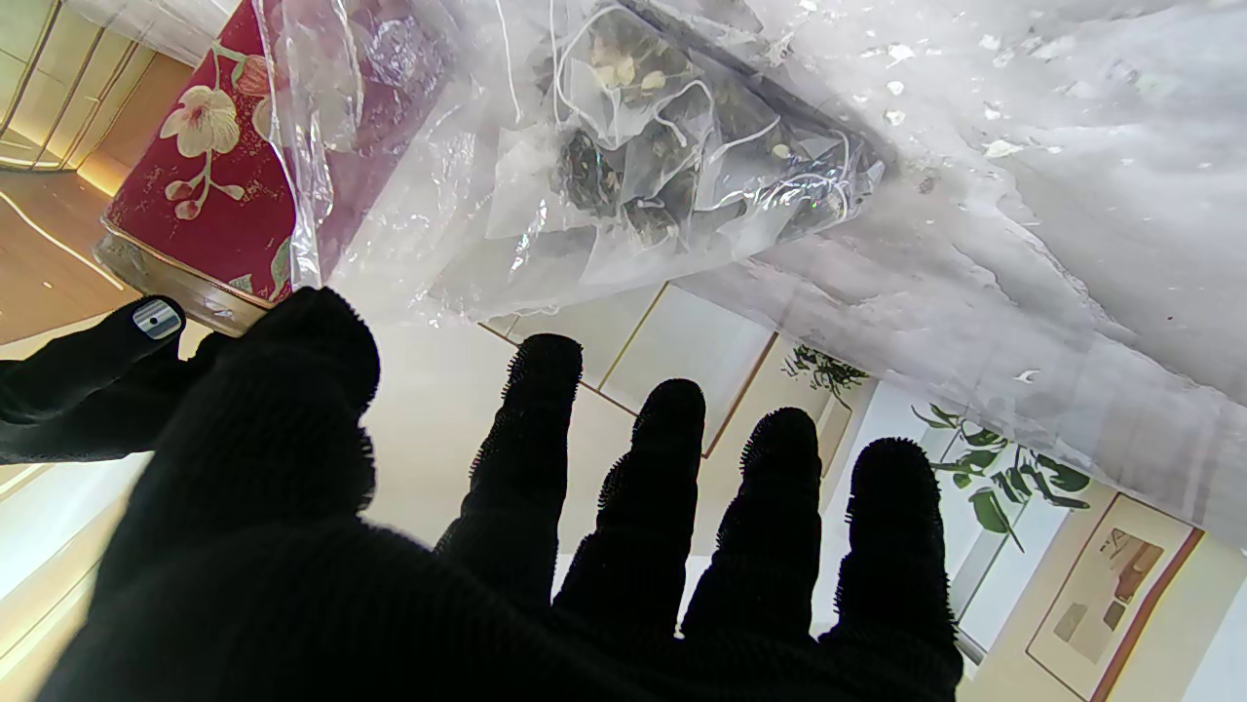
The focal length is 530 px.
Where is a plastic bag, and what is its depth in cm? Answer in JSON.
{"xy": [599, 164], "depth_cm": 20.5}
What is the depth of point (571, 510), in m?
0.48
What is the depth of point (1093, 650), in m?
0.42
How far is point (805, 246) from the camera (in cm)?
30.1
